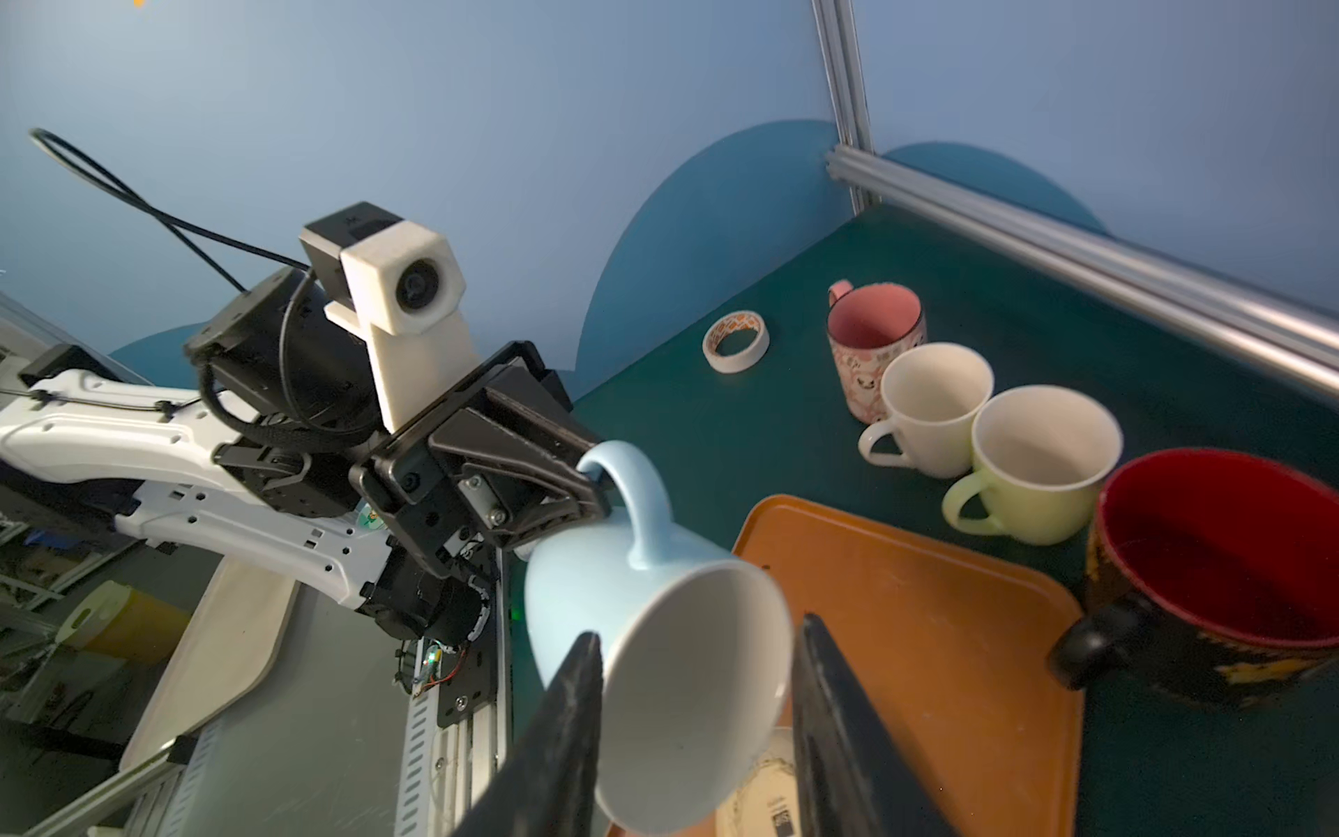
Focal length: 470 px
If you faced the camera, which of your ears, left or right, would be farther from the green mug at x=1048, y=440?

Right

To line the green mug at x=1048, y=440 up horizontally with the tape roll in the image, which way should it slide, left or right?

Left

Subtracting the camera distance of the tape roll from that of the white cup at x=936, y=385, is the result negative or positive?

Negative

